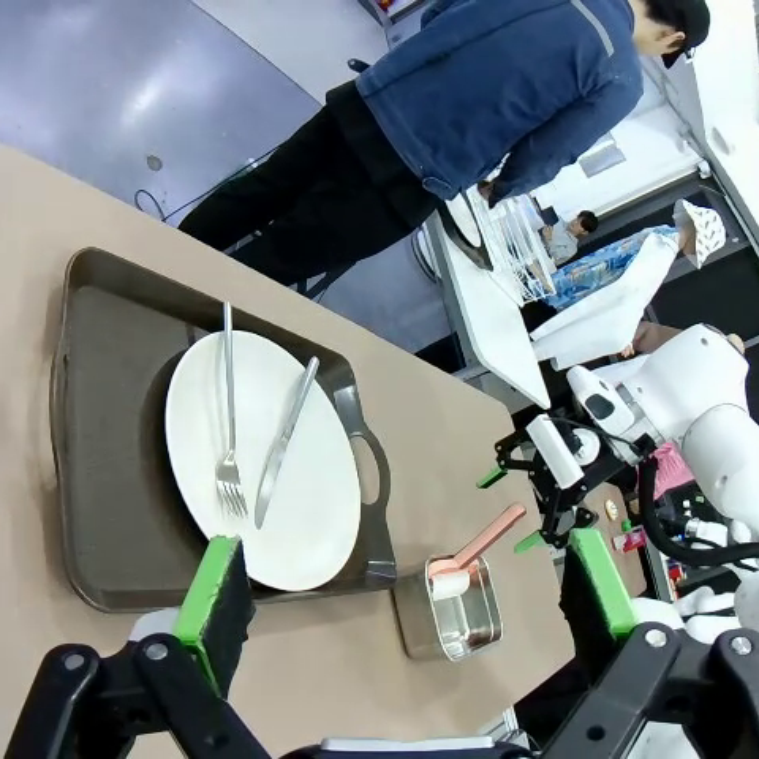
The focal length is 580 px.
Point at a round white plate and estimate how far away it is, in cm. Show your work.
Position in the image: (302, 544)
Edge pixels: (205, 339), (320, 584)
Apparent span = sqrt((320 - 205)^2 + (584 - 339)^2) = 271 px
True span ≈ 25.0 cm
Depth = focal length * true span / apparent span = 580 * 25.0 / 271 = 53.5 cm
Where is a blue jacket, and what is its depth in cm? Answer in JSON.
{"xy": [528, 79], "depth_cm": 99.8}
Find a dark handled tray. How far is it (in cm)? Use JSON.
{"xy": [135, 544], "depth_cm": 38.3}
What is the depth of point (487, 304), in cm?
162.0
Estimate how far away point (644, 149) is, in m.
4.089
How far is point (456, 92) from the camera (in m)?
1.044
